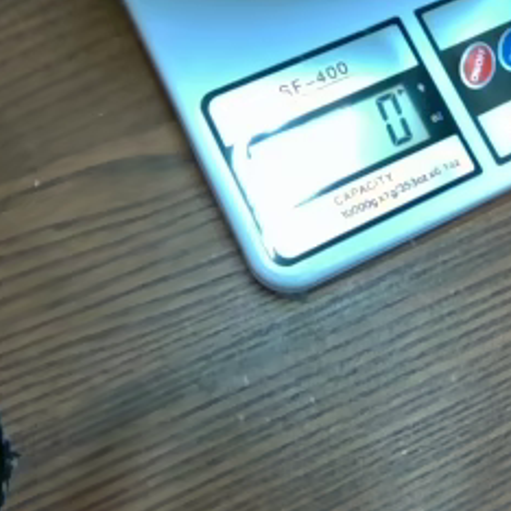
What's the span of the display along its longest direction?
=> It comes to about 0.052 meters.
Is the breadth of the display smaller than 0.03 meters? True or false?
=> true
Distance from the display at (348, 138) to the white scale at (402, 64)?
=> approx 0.030 meters
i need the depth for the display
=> The display sits about 0.209 meters away.
